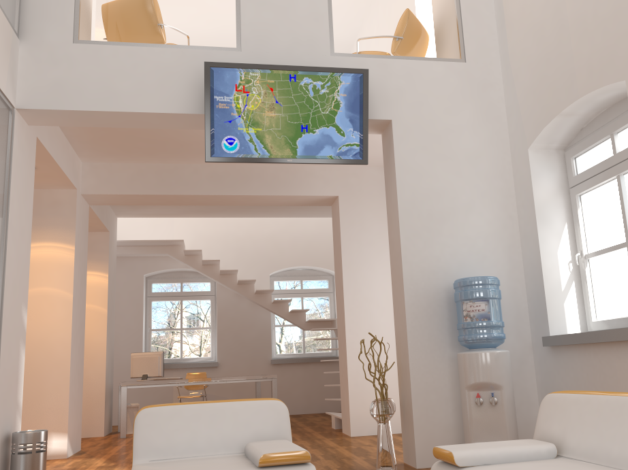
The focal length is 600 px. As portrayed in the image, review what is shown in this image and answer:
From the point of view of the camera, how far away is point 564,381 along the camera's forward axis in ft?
15.4

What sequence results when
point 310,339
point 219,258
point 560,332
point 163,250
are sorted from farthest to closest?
1. point 310,339
2. point 219,258
3. point 163,250
4. point 560,332

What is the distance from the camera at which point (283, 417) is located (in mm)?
3658

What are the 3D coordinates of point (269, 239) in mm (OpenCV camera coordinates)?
(-852, 92, 11577)

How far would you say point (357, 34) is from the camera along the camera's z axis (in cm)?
560

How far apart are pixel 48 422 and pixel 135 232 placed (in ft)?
16.9

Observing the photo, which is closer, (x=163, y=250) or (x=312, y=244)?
(x=163, y=250)

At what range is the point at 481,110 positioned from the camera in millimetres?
5611

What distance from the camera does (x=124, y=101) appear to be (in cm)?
509

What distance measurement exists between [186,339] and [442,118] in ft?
29.6

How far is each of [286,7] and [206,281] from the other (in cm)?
695

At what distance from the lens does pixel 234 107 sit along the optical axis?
505cm

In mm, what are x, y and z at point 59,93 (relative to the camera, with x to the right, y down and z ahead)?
(-2087, -1162, 5019)

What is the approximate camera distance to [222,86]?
16.5ft

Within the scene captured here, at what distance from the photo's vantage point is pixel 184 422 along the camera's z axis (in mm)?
3522

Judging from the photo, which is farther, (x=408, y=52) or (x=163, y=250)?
(x=163, y=250)

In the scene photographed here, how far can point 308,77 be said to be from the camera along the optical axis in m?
5.13

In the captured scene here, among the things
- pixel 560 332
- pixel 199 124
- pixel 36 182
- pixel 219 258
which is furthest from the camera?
pixel 219 258

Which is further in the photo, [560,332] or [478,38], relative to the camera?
[478,38]

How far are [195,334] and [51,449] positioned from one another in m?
6.57

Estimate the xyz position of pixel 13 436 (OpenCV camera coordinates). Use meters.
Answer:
(-2.27, 1.52, 4.59)

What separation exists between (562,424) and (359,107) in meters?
3.17

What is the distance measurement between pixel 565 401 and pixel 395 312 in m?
2.45
